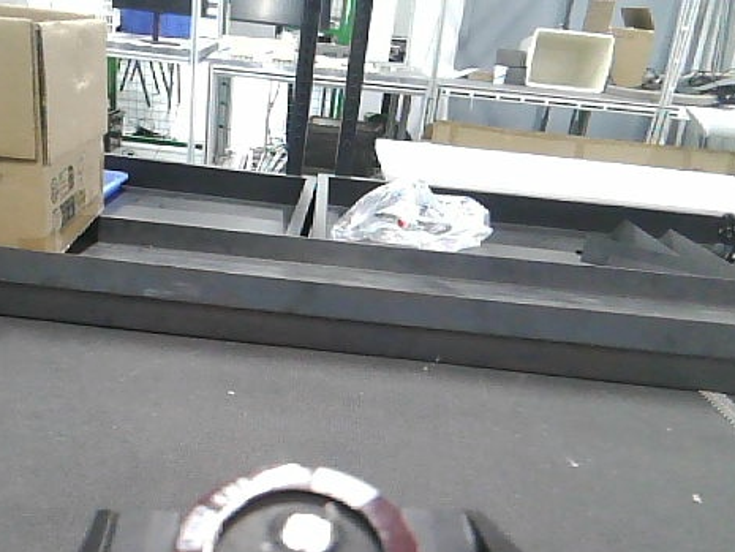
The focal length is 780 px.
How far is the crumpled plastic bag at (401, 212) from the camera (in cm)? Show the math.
Real size: about 26.7 cm
Endpoints: (350, 207), (489, 221)
Size in pixels = sqrt((489 - 350)^2 + (221 - 207)^2) = 140 px
Distance from the camera = focal length * real size / size in pixels = 780 * 26.7 / 140 = 148.8 cm
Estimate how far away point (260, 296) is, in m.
0.79
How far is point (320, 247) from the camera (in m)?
1.03
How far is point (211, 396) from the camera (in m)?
0.71
